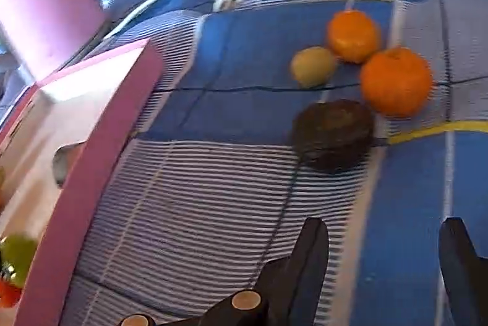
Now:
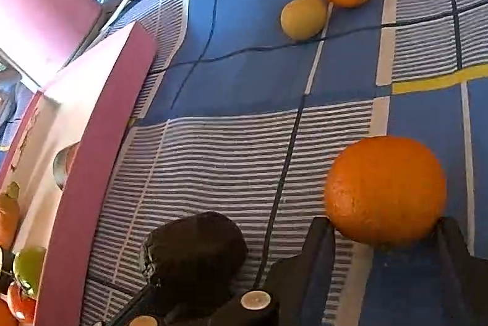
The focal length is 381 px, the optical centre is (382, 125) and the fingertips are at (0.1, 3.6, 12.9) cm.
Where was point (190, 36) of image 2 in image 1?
[199, 63]
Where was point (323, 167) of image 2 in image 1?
[322, 202]
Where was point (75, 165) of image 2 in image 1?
[78, 164]
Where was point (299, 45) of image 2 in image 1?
[305, 91]
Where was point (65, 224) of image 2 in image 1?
[61, 220]
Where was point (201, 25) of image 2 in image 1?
[211, 55]
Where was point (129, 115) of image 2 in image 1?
[131, 127]
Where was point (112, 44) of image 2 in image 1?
[123, 55]
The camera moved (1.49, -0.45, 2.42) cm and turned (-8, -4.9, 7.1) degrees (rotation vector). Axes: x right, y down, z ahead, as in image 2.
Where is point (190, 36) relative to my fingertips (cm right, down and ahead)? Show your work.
In image 1: (199, 63)
Lens distortion: too large to triangulate
Depth ≈ 26.3 cm
Right of the camera ≈ -14.9 cm
Down from the camera ≈ -6.9 cm
Offset = (right, down, depth) - fingertips = (-14.9, -6.9, 26.3) - (0.1, 3.6, 12.9) = (-15.0, -10.5, 13.4) cm
Is that point where the fingertips would close? no
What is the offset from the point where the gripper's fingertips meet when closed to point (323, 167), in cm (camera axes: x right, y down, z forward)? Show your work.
In image 1: (322, 202)
Lens distortion: small
With the camera's turn undone = (322, 202) rotated by (8, 4.9, -7.1) degrees = (362, 152)
Disparity in x = 362 - 323 = 39 px
Pixels from centre = 362 - 382 = -20 px
Depth = (focal length * move right - pixels from centre * move ahead) / disparity = (381 * 1.49 - (-20) * 2.42) / 39 = (567.69 - (-48.4)) / 39 = 616.09 / 39 = 15.8 cm
Right of the camera = (x - centre x) * depth / focal length = (323 - 382) * 15.8 / 381 = -2.4 cm
Down from the camera = (y - centre y) * depth / focal length = (167 - 125) * 15.8 / 381 = 1.7 cm
Offset = (right, down, depth) - fingertips = (-2.4, 1.7, 15.8) - (0.1, 3.6, 12.9) = (-2.5, -1.9, 2.9) cm
Is that point where the fingertips would close? no
